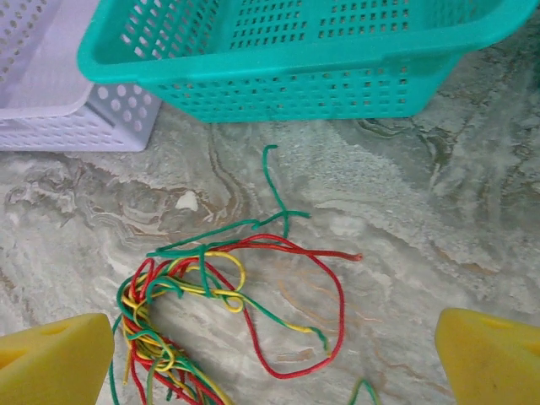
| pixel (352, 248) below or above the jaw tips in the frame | above |
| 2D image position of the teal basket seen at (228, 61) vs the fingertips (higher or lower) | higher |
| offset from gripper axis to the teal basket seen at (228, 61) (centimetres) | left by 2 / up by 7 |
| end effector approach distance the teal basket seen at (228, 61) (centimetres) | 12 |
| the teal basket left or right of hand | left |
